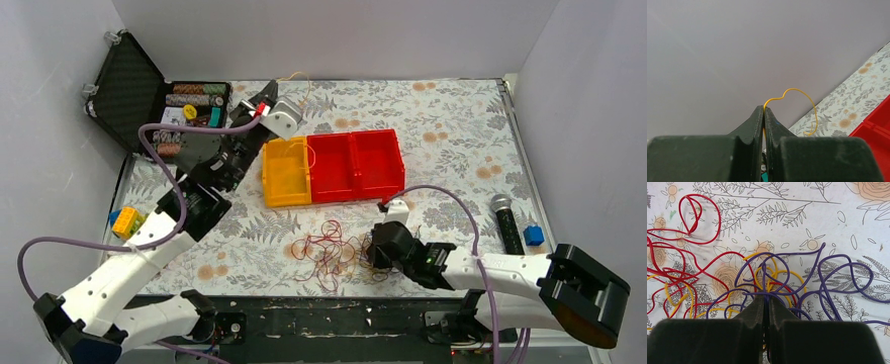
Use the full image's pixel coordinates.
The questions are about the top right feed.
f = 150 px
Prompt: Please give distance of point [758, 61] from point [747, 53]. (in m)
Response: 0.051m

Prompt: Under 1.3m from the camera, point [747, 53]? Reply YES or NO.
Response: YES

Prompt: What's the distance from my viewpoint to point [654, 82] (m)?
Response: 0.506m

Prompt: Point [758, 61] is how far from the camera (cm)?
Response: 57.6cm

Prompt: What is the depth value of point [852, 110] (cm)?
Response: 58.1cm

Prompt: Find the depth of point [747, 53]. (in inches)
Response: 21.8in

